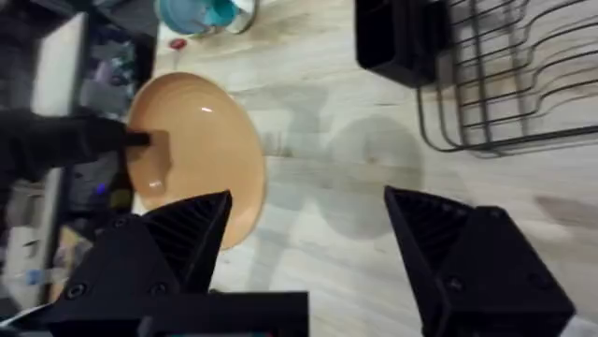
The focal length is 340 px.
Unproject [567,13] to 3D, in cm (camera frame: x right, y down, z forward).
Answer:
(28.9, -16.4, 37.3)

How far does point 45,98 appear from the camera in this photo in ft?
7.900

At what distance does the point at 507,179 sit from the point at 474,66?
145 mm

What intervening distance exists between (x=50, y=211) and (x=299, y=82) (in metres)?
2.123

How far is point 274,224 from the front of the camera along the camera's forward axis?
62.9 centimetres

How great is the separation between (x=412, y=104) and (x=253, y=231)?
37.7cm

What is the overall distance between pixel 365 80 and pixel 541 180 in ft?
0.899

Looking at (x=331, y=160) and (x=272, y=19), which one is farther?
(x=272, y=19)

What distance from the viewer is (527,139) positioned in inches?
13.98

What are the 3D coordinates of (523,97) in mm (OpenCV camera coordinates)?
(251, -75, 388)

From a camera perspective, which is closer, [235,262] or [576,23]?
[576,23]

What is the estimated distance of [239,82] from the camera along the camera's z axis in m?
0.747

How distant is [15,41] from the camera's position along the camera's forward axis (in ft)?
8.929

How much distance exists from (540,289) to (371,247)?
392 millimetres

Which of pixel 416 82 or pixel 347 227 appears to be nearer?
pixel 416 82

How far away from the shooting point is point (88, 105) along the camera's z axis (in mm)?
2011

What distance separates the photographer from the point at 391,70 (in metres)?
0.382

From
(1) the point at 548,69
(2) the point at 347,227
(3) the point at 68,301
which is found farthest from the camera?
(2) the point at 347,227

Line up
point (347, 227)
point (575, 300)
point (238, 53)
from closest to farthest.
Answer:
1. point (575, 300)
2. point (347, 227)
3. point (238, 53)

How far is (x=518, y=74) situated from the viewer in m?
0.395

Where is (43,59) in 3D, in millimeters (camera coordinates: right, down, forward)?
(-1960, -787, 2573)

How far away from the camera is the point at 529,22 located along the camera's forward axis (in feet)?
1.296

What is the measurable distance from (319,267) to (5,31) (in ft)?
11.104
